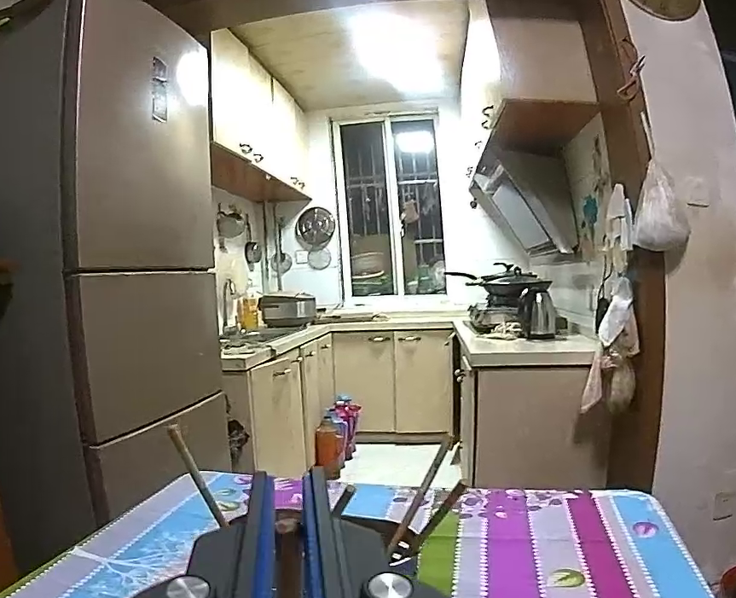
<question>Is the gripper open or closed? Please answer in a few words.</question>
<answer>Slightly open, with a narrow gap.</answer>
<question>Camera-to-tall fridge at pixel (117, 241) range (centimetres)? A rough figure will do.</question>
<answer>101 centimeters</answer>
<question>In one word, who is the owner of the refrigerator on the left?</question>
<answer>Unknown</answer>
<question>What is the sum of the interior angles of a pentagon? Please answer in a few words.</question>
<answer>540 degrees.</answer>
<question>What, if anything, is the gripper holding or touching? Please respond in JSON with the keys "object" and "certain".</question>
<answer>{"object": "possibly a brown item visible between the fingers, though contact is unclear", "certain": false}</answer>
